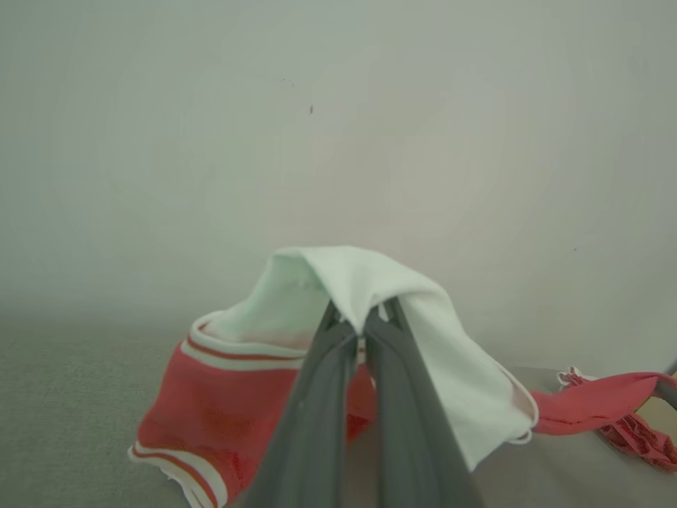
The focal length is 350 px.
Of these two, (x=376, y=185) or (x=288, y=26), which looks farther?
(x=376, y=185)

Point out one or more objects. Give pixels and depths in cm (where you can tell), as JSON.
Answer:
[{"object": "garment", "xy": [357, 281]}, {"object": "pale wall", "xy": [329, 105], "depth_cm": 41.1}]

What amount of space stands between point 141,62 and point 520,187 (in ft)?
1.753

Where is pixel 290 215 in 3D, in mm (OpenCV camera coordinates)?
(-62, -50, 456)

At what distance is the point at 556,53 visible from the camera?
18.13 inches

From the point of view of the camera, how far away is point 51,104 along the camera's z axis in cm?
33.9

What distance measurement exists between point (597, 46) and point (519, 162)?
19.5 centimetres

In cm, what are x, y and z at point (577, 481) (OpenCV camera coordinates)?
(26.8, 25.6, 34.5)

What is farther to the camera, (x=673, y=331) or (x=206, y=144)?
(x=673, y=331)

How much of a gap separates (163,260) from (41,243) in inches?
5.00

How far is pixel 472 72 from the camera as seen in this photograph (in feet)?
1.441

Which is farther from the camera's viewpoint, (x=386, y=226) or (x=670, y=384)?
(x=386, y=226)

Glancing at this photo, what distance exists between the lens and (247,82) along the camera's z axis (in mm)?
378

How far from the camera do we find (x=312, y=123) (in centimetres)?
41.3

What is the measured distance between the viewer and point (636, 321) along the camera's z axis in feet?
2.794

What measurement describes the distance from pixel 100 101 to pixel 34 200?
0.428ft

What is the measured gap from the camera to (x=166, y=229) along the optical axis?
1.381 feet

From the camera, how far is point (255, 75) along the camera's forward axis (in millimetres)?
377
